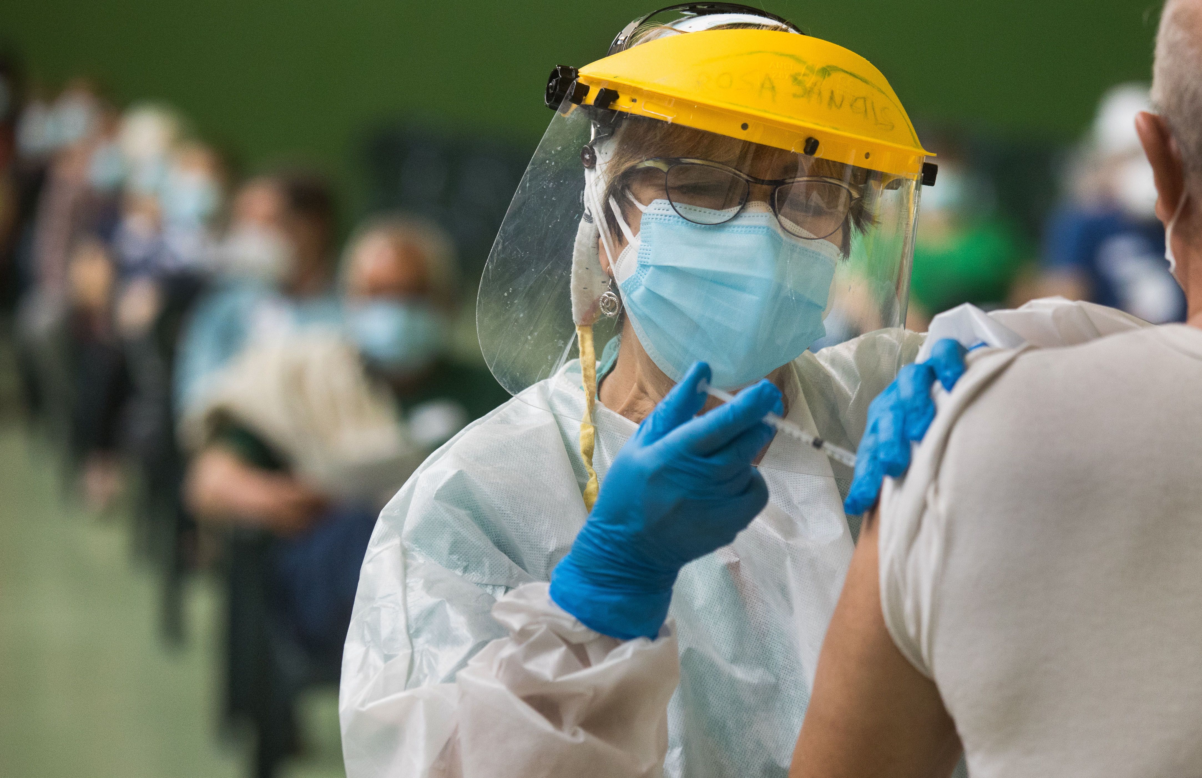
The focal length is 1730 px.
The real-world distance between the blue surgical mask at (725,293) and the yellow face shield at (704,213) is approximately 4.8 cm.
The longest measurement of the eyeglasses is around 13.0 cm.
The yellow face shield is roughly 27.1 cm across.
